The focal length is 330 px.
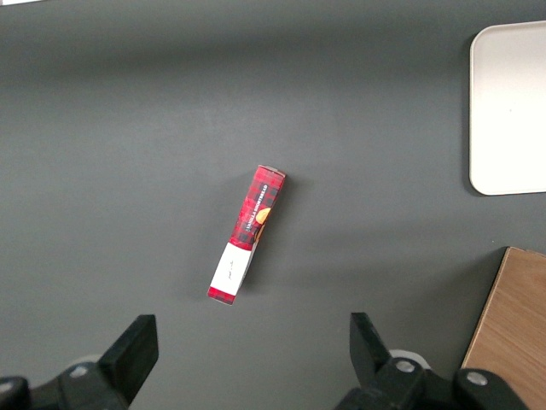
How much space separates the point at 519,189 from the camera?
0.53m

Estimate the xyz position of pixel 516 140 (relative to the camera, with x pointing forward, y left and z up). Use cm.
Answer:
(52.4, -38.4, 11.0)

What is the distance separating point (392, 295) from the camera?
0.57m

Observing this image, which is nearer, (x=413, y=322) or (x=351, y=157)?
(x=351, y=157)

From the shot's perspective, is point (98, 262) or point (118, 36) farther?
point (98, 262)

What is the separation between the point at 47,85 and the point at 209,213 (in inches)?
13.20

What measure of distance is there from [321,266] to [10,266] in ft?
1.79

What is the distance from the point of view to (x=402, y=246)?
55.3 cm

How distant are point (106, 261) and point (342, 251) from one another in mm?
409

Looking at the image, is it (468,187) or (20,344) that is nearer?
(468,187)

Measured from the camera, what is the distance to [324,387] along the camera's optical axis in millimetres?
600

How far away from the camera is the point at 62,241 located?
572 millimetres

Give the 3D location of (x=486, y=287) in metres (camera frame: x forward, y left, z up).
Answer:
(0.556, -0.357, -0.132)

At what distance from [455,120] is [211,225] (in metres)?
0.43

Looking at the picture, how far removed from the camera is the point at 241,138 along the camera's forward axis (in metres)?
0.54

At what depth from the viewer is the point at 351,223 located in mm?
550

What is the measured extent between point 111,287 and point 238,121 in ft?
1.20

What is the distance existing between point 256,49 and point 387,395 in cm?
53.0

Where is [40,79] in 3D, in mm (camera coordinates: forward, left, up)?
(536, 383, 211)

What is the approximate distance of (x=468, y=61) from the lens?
51.0 cm

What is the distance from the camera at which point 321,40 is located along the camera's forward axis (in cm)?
51.3
